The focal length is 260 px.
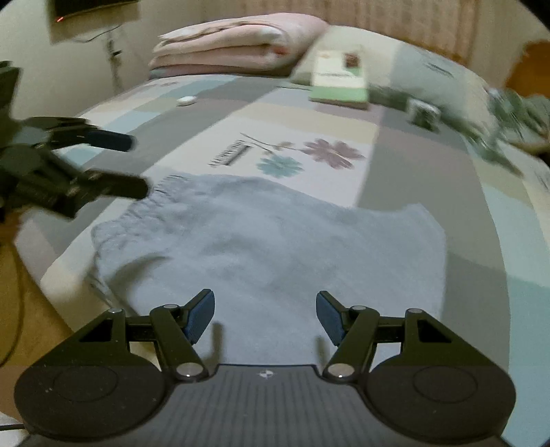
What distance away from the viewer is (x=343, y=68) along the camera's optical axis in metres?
0.636

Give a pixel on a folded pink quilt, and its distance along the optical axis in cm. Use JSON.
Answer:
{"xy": [241, 45], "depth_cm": 84.2}

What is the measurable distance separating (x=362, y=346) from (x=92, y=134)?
0.901ft

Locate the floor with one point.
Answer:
[40,328]

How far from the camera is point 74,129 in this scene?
0.573ft

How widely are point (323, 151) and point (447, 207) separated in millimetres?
242

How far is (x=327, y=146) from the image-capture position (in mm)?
459

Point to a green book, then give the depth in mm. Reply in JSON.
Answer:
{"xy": [340, 83], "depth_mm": 629}

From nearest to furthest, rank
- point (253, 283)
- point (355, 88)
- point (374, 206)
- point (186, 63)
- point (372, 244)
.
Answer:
1. point (253, 283)
2. point (372, 244)
3. point (374, 206)
4. point (355, 88)
5. point (186, 63)

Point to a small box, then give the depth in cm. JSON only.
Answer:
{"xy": [423, 112], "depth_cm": 50.9}

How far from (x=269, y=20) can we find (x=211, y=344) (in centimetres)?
111.3

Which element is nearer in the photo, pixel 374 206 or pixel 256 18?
pixel 374 206

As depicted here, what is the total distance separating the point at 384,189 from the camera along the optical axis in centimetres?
36.0

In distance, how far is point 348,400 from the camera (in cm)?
4.3

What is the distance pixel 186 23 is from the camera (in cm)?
171.6

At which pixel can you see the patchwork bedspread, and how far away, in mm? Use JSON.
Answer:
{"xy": [309, 131], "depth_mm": 509}

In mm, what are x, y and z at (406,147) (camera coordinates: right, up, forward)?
(295, 187, 458)

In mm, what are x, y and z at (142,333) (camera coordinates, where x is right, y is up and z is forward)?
(-45, -35, 80)

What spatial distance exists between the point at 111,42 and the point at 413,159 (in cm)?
208.4

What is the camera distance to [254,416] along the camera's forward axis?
0.128 feet

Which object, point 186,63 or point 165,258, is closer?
point 165,258

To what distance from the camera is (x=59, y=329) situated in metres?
0.206
